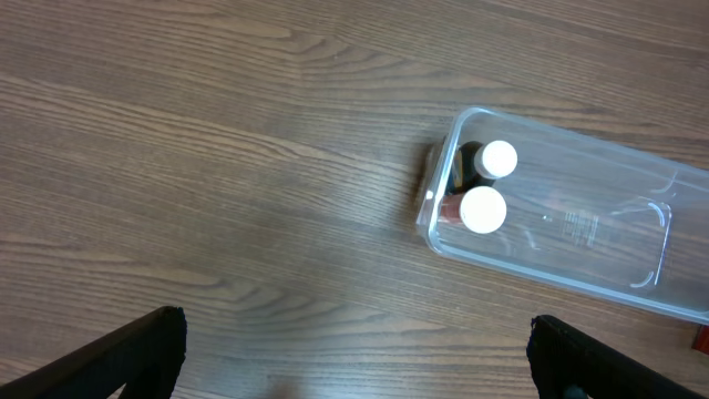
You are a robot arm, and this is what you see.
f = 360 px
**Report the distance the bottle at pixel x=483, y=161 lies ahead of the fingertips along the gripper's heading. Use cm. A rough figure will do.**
20 cm.

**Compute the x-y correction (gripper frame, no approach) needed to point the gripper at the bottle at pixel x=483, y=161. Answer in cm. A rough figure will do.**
10 cm to the right, 3 cm down.

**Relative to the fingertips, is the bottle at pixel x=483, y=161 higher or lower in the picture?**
Higher.

